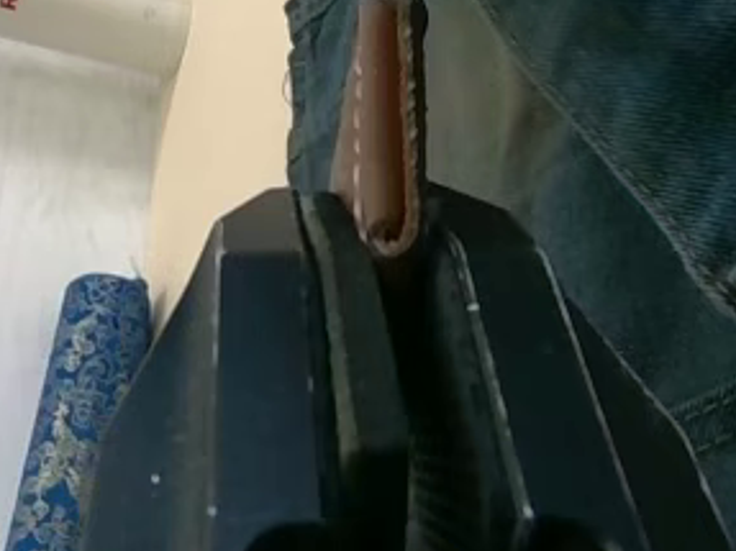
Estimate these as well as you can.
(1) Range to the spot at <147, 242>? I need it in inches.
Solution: About 28.5in.
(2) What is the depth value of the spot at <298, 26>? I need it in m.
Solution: About 0.484m.
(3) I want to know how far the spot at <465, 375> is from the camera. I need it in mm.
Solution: About 69mm.
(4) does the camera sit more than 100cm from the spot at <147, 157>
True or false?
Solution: False.
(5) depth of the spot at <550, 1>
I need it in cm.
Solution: About 21.8cm.
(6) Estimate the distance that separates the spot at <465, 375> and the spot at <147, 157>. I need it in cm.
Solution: About 71.2cm.
